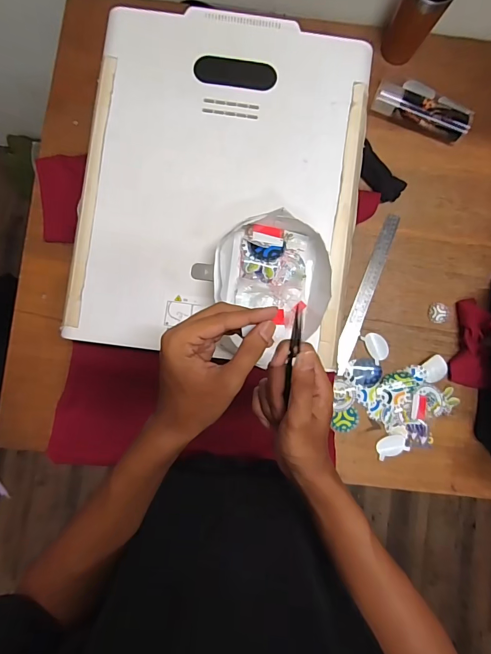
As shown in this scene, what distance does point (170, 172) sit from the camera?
55.7 cm

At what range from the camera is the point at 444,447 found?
0.717 metres

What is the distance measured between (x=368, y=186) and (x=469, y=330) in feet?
1.076

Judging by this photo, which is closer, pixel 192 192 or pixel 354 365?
pixel 192 192

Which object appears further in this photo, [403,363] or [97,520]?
[403,363]

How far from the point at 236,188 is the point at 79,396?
0.439 meters

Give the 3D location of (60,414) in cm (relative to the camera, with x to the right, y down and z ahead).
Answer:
(-33.0, 15.6, 66.9)

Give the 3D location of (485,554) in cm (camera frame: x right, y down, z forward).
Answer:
(93.1, 88.6, 150.6)

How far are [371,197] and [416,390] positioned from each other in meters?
0.370

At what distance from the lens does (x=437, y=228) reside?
2.376ft

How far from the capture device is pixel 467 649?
1.496m

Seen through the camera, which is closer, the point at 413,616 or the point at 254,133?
the point at 413,616

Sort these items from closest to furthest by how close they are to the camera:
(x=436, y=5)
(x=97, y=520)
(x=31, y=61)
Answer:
(x=97, y=520) → (x=436, y=5) → (x=31, y=61)

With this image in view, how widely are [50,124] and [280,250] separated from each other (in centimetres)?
54.6

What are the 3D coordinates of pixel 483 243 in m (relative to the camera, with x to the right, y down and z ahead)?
(0.462, -0.162, 0.745)

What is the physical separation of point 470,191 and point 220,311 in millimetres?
679

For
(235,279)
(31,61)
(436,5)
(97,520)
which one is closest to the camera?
(97,520)

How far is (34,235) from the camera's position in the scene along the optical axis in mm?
700

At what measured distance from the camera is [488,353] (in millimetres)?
691

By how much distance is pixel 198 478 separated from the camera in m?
0.421

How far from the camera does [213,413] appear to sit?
32.8 cm

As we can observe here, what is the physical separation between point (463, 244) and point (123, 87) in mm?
649

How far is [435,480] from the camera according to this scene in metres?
0.715
